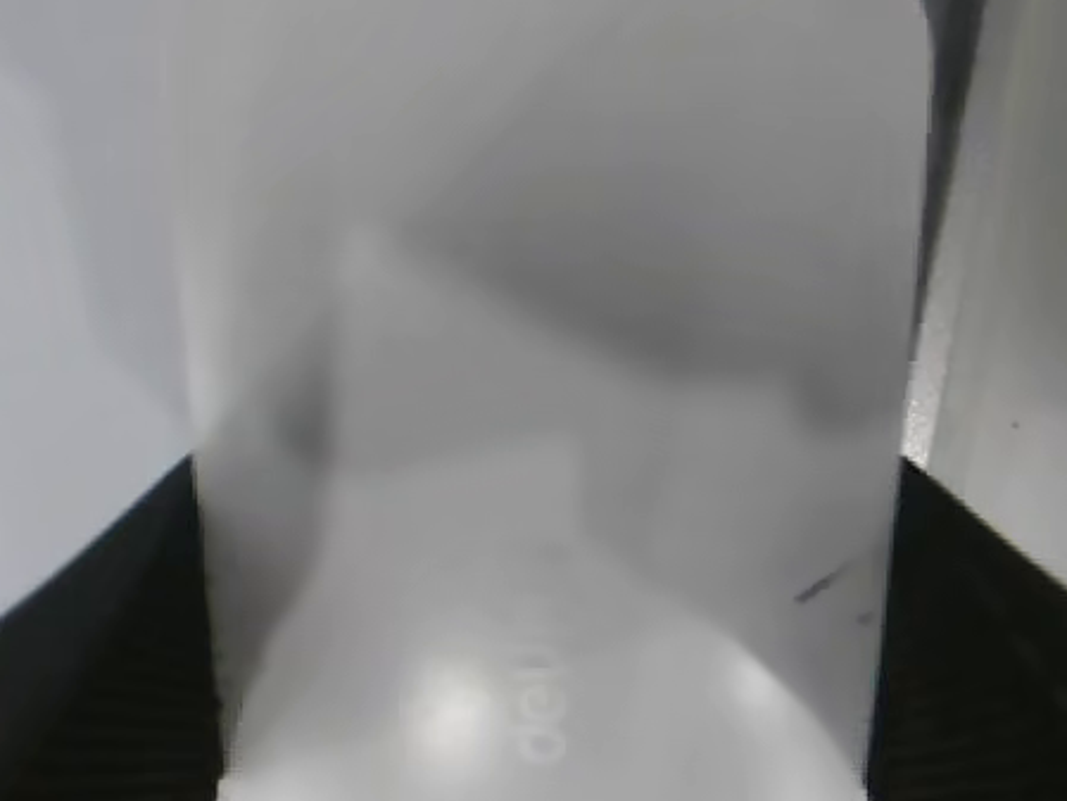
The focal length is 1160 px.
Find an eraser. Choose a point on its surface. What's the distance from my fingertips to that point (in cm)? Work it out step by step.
Where the fingertips would meet: pixel (541, 524), depth ~ 12.1 cm
Eraser: pixel (547, 298), depth ~ 9.7 cm
Ahead = object depth - fingertip depth = 9.7 - 12.1 = -2.4 cm
Right of the fingertips ~ 0.1 cm
Down from the fingertips ~ -2.4 cm
Total distance = sqrt(ahead**2 + right**2 + down**2) = sqrt((-2.4)**2 + 0.1**2 + (-2.4)**2) = 3.4 cm
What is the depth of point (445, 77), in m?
0.092
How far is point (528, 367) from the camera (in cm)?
9.8
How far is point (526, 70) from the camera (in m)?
0.092
